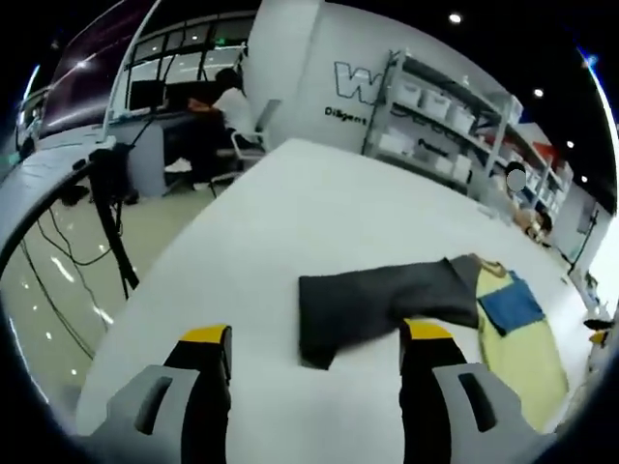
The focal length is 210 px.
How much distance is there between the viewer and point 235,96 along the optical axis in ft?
4.696

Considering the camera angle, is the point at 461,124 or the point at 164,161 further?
the point at 461,124

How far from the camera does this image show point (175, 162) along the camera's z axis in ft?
4.701

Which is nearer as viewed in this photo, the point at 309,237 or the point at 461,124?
the point at 309,237

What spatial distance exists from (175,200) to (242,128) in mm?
904

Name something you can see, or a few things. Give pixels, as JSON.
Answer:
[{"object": "glossy floor", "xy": [58, 300]}]

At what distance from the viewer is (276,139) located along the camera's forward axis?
7.565 ft

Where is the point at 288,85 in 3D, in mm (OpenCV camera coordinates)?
(-276, -1603, 1834)

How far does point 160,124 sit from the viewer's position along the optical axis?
114.8 cm

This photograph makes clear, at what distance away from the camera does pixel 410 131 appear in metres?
2.230

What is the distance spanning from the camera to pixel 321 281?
0.220 meters

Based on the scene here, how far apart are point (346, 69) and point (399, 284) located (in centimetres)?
260.6

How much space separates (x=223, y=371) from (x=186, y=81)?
3.755m

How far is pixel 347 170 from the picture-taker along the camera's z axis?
2.092ft

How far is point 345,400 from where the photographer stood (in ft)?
0.398

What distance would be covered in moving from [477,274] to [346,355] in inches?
12.90

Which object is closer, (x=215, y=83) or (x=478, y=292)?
(x=478, y=292)

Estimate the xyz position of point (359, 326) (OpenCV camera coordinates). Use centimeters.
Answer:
(4.3, 9.0, 17.8)
